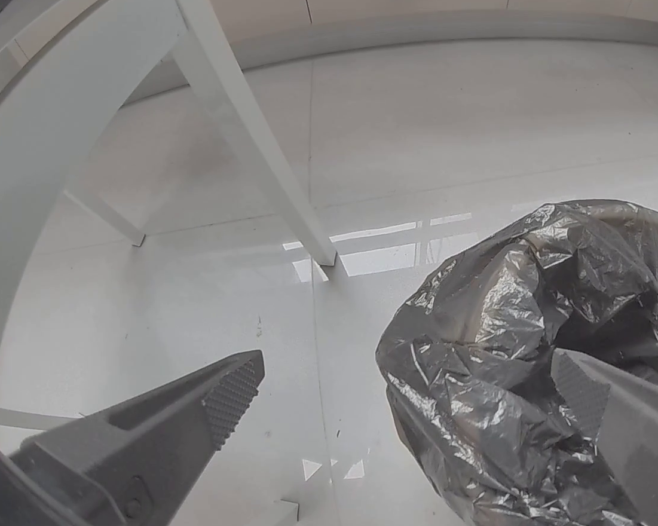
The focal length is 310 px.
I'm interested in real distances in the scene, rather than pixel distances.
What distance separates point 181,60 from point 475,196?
42.8cm

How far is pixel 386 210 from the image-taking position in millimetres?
465

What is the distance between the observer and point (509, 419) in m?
0.116

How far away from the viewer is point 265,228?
503mm

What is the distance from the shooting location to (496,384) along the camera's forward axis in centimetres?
12.5

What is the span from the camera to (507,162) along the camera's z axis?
44.7cm

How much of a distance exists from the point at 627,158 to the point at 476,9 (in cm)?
46.9

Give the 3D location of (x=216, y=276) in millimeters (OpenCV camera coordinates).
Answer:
(-176, 24, 489)

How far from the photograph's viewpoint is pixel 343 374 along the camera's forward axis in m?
0.389

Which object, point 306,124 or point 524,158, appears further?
point 306,124

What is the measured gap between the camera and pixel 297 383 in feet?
1.308

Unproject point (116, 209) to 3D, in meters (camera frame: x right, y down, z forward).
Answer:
(-0.458, -0.094, 0.608)

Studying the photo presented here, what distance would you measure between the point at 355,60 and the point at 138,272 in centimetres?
65.0

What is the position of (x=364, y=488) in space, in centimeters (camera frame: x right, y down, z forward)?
(2.8, 26.7, 33.1)

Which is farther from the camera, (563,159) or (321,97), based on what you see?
(321,97)

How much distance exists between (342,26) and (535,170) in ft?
1.779

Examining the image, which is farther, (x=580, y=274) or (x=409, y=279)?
(x=409, y=279)

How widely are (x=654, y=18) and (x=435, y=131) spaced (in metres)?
0.797

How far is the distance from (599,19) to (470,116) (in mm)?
568

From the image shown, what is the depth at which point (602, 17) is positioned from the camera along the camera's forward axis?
1.443ft

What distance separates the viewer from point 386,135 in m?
0.526
